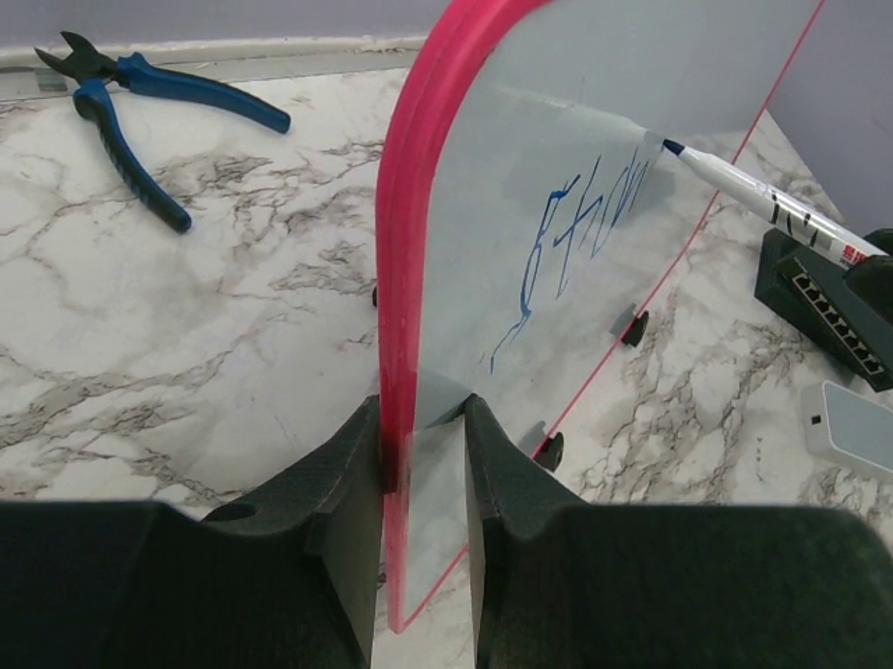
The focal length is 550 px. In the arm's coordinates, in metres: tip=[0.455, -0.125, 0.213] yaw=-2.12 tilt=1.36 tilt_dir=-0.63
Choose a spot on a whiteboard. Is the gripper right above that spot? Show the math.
Whiteboard: at (556, 216)
Spot straight below the gripper: (426, 410)
Gap right in the image ≈ 0.016 m
Gap up in the image ≈ 0.035 m
Image right, in the arm's axes = (cos(yaw), sin(yaw)) = (cos(-2.12), sin(-2.12)) = (-0.522, -0.853)
Image up, in the arm's axes = (-sin(yaw), cos(yaw)) = (0.853, -0.522)
Move = gap right × image right + gap up × image up = 0.016 × (-0.522, -0.853) + 0.035 × (0.853, -0.522) = (0.022, -0.032) m
Goal = tip + move = (0.455, -0.125) + (0.022, -0.032) = (0.477, -0.157) m
Distance to move = √(0.022² + (-0.032)²) = 0.039 m
Lined up (within 0.02 m)? 0.039 ≥ 0.02, so no
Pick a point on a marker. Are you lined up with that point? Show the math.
Marker: at (773, 205)
Spot straight below the gripper: (426, 410)
Gap right in the image ≈ 0.100 m
Gap up in the image ≈ 0.067 m
Image right, in the arm's axes = (cos(yaw), sin(yaw)) = (cos(-2.12), sin(-2.12)) = (-0.522, -0.853)
Image up, in the arm's axes = (-sin(yaw), cos(yaw)) = (0.853, -0.522)
Move = gap right × image right + gap up × image up = 0.100 × (-0.522, -0.853) + 0.067 × (0.853, -0.522) = (0.005, -0.120) m
Goal = tip + move = (0.455, -0.125) + (0.005, -0.120) = (0.460, -0.245) m
Distance to move = √(0.005² + (-0.120)²) = 0.120 m
Lined up (within 0.02 m)? 0.120 ≥ 0.02, so no
